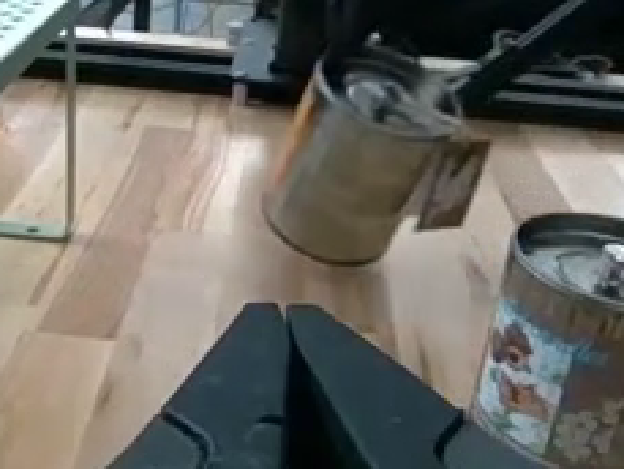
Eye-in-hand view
The camera is separated from the point at 589,358 by 32 centimeters.
The distance from the point at 595,162 to the point at 284,298 is 35 centimeters.
Of the point at 249,61 and the point at 562,353, the one farther from the camera is the point at 249,61.
The distance of the point at 562,353 from the point at 249,61 is about 51 centimeters.
From the camera's viewpoint, the closer of the point at 235,64 and the point at 524,437 is the point at 524,437.
In camera coordinates, the point at 595,162 has a depth of 71 centimeters.
In camera coordinates, the point at 284,298 has a depth of 46 centimeters.
